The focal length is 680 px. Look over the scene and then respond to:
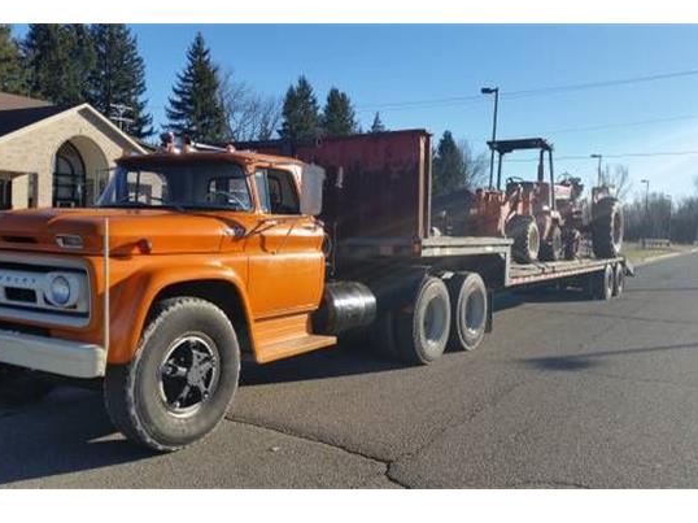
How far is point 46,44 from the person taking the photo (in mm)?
51726

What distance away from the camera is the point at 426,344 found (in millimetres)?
8264

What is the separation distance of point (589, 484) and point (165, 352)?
299cm

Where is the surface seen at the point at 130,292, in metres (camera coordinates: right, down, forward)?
(-1.47, 0.21, 4.56)

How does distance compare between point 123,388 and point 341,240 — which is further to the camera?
point 341,240

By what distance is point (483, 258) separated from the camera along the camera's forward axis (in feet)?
33.2

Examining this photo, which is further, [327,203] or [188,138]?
[327,203]

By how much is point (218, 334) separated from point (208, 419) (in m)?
0.64

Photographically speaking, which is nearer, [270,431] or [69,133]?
[270,431]

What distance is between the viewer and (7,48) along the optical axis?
44.0 m

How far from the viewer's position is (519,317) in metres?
12.7

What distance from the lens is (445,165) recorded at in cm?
6778

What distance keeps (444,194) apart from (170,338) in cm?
929

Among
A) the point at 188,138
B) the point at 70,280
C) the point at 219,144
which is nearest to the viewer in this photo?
the point at 70,280

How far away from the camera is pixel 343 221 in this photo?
28.8ft

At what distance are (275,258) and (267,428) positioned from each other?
150cm

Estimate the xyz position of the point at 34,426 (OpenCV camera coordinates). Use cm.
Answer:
(-249, 131, 535)

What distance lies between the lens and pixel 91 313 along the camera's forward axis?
174 inches

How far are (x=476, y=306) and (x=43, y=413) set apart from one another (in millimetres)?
5821

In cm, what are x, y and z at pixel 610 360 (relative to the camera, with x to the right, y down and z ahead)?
(336, 127, 880)

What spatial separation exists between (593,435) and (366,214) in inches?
161

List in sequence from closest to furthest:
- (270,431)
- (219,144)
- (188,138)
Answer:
(270,431) < (188,138) < (219,144)

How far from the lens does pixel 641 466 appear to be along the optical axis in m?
4.85
